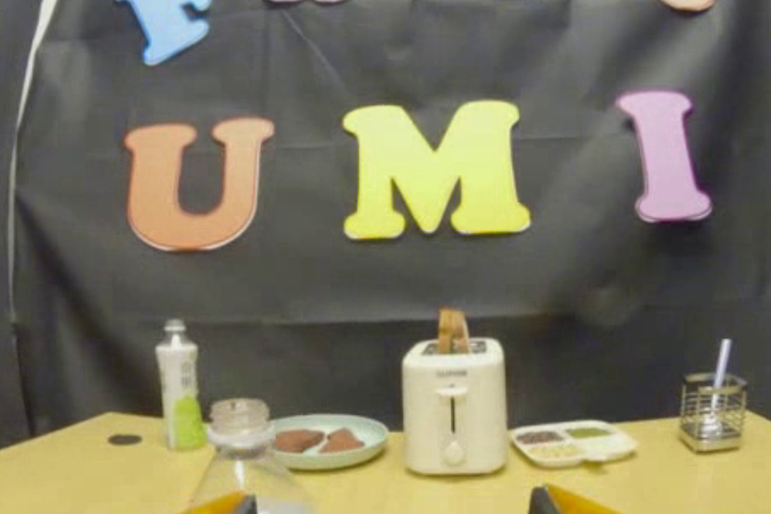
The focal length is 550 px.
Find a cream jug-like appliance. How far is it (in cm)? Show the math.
Location: (448, 378)
Opposite edges: (404, 408), (505, 406)
Apparent size = √((505 − 404)² + (408 − 406)²) = 101 px
Physical size ≈ 12.1 cm
Depth = focal length × physical size / apparent size = 550 × 12.1 / 101 = 65.9 cm
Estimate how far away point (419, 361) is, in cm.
65.1
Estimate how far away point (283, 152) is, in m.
1.012
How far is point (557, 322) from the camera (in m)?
0.947
